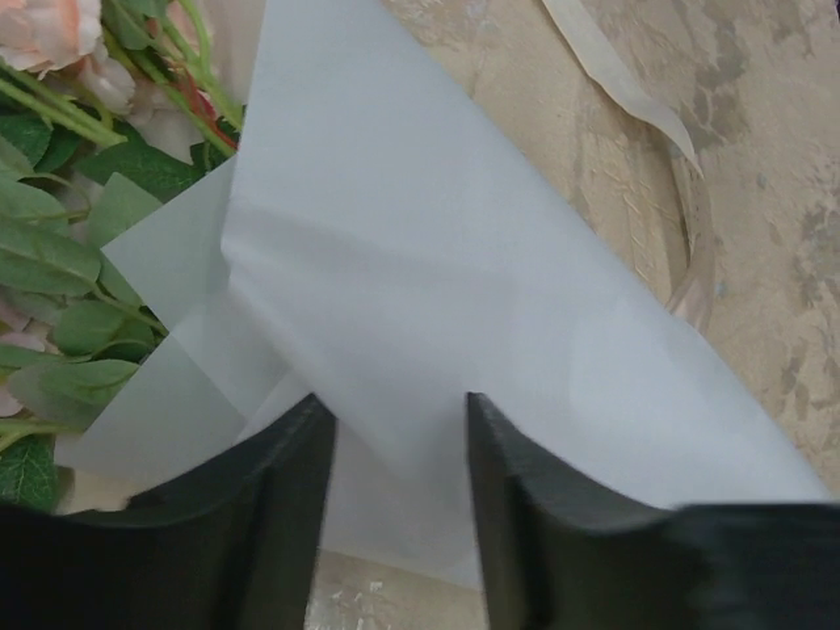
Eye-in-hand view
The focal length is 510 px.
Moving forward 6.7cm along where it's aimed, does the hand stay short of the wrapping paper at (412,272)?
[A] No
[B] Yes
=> A
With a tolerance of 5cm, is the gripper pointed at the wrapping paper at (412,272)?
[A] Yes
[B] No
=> A
